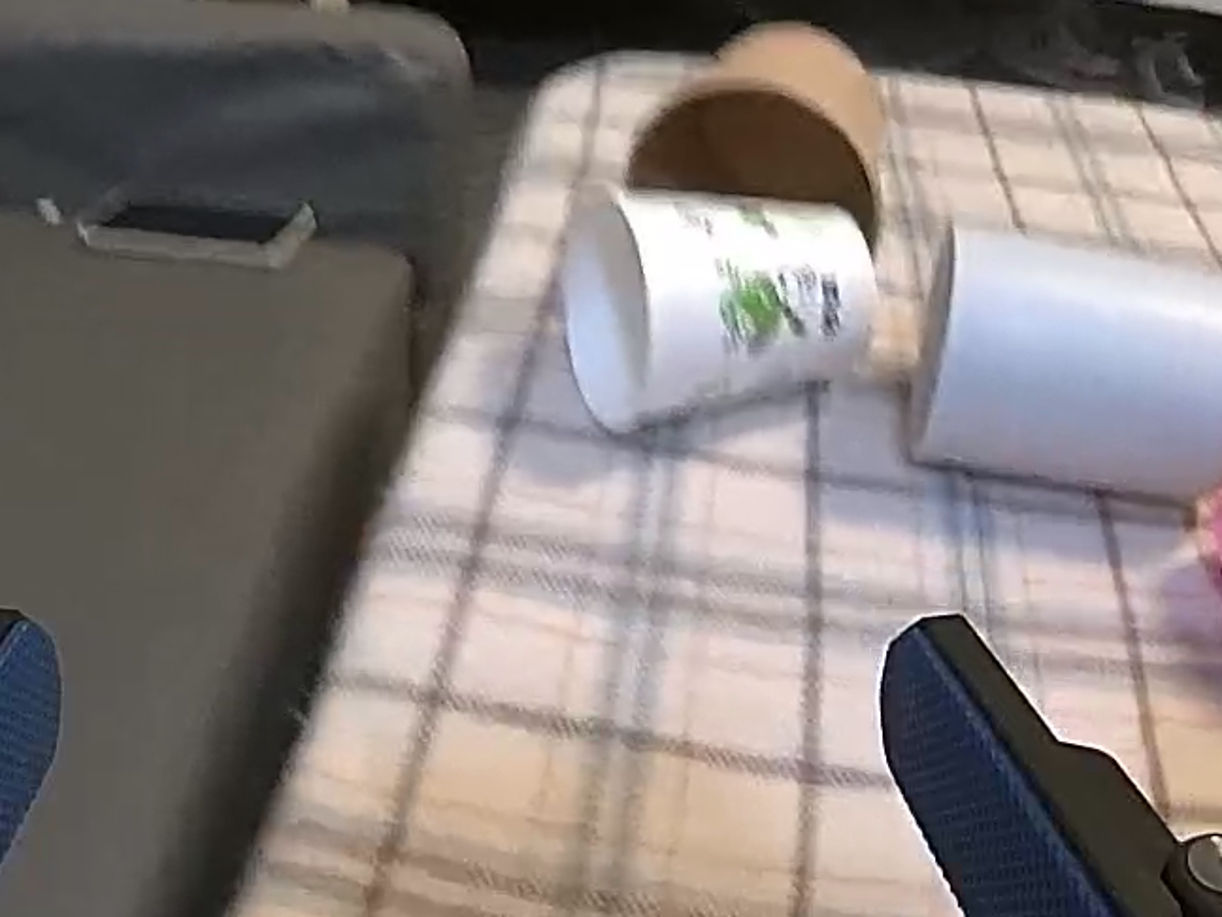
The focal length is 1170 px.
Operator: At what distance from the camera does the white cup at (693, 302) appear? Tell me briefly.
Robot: Estimated at 12.4 inches.
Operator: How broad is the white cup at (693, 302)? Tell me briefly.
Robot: Around 2.4 inches across.
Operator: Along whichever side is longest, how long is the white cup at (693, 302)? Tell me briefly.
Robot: 3.8 inches or so.
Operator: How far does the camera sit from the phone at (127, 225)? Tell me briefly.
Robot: 33.1 inches from the camera.
